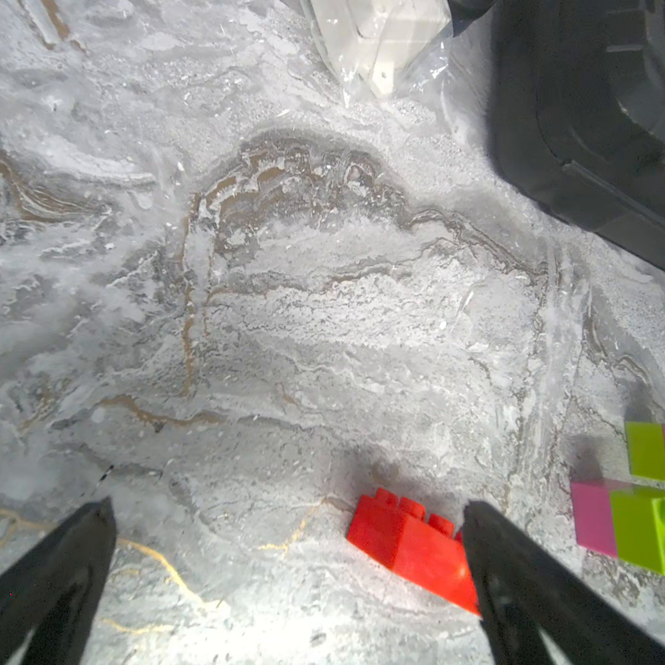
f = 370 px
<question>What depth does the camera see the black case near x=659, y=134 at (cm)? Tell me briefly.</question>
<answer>Around 17.6 centimeters.</answer>
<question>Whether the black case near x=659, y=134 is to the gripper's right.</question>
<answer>yes</answer>
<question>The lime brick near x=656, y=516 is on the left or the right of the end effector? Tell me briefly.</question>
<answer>Right.</answer>
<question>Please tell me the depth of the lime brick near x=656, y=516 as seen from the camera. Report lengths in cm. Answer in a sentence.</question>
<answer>The depth is 17.8 centimeters.</answer>
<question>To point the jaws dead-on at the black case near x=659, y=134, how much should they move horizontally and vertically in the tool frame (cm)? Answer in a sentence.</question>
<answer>Move 17.6 centimeters to the right and 8.0 centimeters up.</answer>
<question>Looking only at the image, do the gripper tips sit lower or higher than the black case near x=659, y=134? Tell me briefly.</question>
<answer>In the image, the gripper tips appear lower than the black case near x=659, y=134.</answer>
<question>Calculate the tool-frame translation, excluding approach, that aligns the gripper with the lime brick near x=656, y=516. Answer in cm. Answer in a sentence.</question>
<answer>The sideways and vertical offset from the gripper's axis to the lime brick near x=656, y=516 is 17.7 centimeters to the right and 7.3 centimeters down.</answer>
